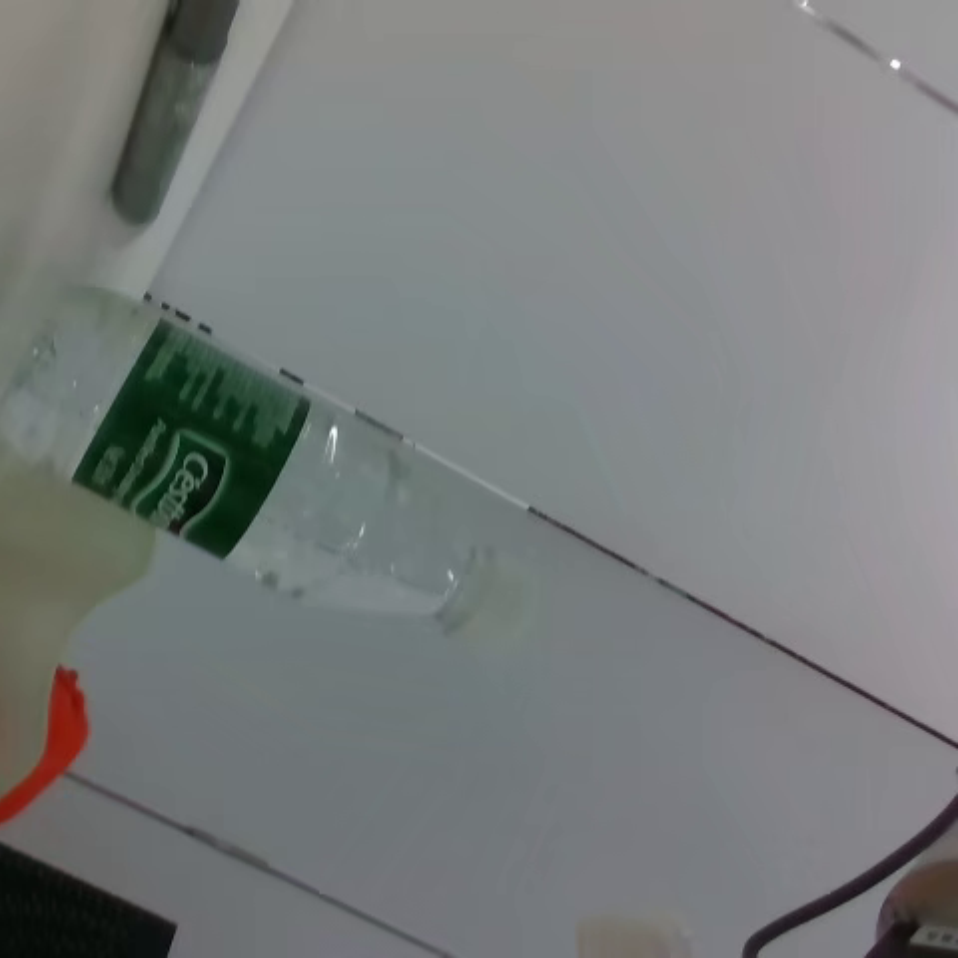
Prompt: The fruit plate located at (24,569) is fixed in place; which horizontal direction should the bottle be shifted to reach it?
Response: left

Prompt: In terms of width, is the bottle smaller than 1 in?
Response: no

